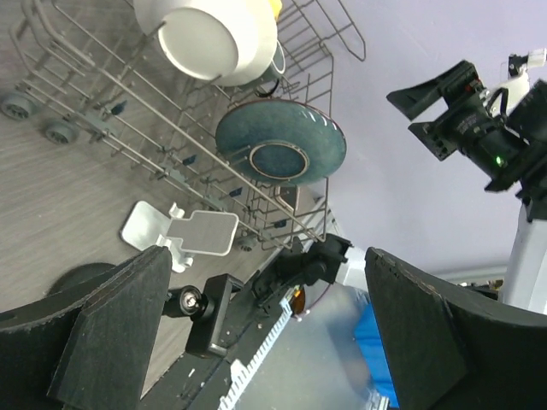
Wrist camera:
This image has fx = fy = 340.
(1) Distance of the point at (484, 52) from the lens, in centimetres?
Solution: 65.7 centimetres.
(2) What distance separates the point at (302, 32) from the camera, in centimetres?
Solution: 78.0 centimetres.
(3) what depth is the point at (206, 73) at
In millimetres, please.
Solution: 507 millimetres.
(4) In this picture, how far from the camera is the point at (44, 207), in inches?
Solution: 15.0 inches.
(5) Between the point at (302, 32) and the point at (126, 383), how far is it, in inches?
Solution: 32.6 inches.
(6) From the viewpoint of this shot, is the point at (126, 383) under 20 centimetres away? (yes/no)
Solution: Yes.
